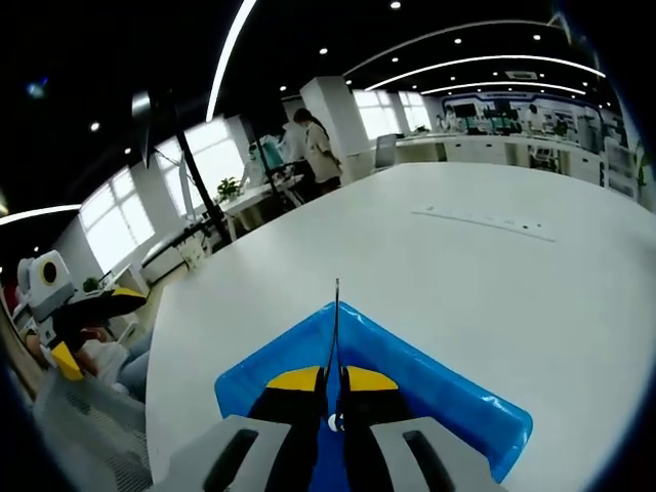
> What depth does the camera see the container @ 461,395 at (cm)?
about 8.2 centimeters
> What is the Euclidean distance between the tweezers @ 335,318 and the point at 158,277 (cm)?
about 455.0 centimeters
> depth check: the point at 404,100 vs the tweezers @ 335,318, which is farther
the point at 404,100
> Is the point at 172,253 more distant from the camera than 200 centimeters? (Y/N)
Y
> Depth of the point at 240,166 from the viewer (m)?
about 3.638 meters
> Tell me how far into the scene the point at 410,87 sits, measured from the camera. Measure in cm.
about 432.6 centimeters
